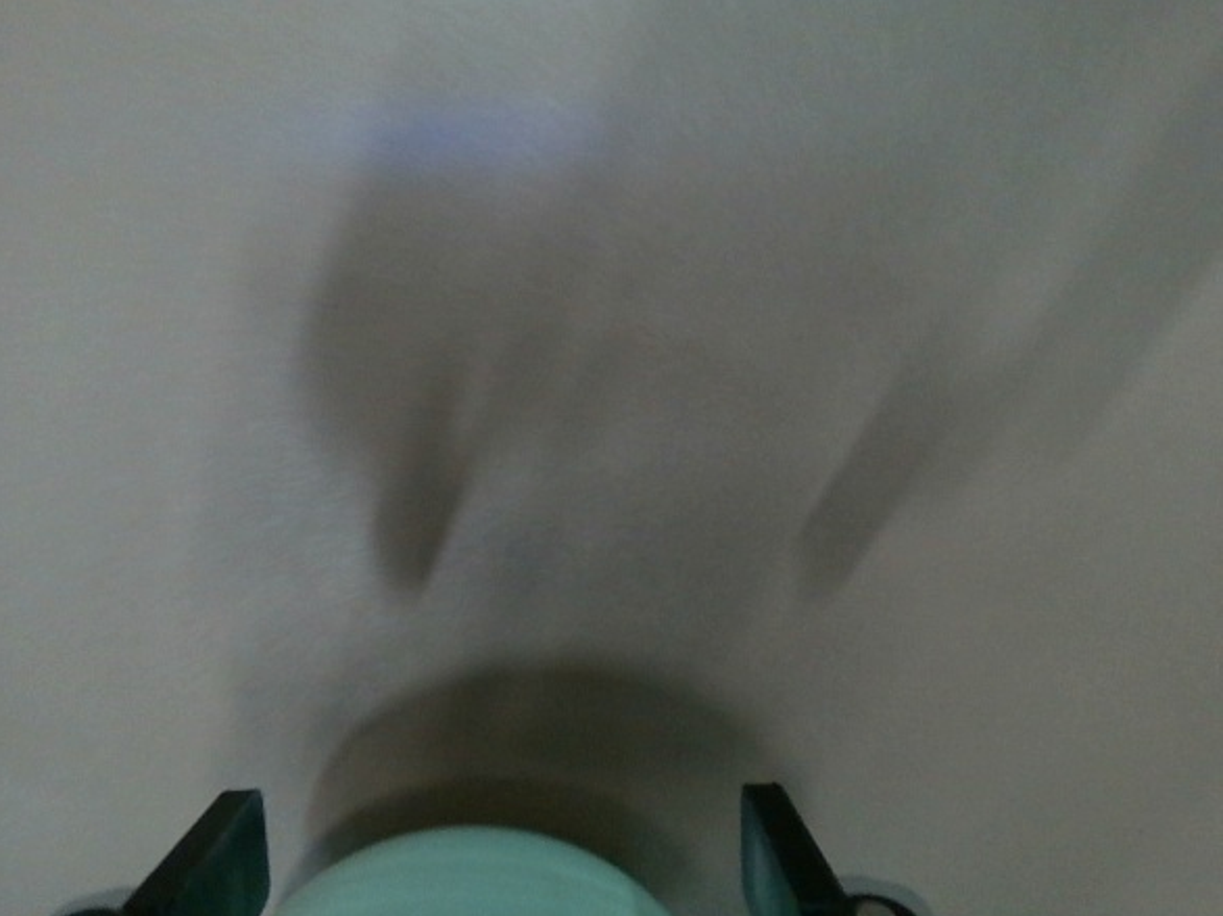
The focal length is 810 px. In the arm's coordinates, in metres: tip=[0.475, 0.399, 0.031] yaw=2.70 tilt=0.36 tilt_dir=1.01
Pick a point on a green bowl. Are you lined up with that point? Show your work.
Green bowl: at (441, 914)
Spot straight below the gripper: (518, 695)
Gap right in the image ~ -0.012 m
Gap up in the image ~ -0.017 m
Image right, in the arm's axes = (cos(yaw), sin(yaw)) = (cos(2.70), sin(2.70)) = (-0.904, 0.427)
Image up, in the arm's axes = (-sin(yaw), cos(yaw)) = (-0.427, -0.904)
Move = gap right * image right + gap up * image up = -0.012 * (-0.904, 0.427) + (-0.017) * (-0.427, -0.904) = (0.018, 0.010) m
Goal = tip + move = (0.475, 0.399) + (0.018, 0.010) = (0.493, 0.409) m
Length of the move = sqrt(0.018**2 + 0.010**2) = 0.021 m
Lined up (within 0.02 m)? 0.021 >= 0.02, so no
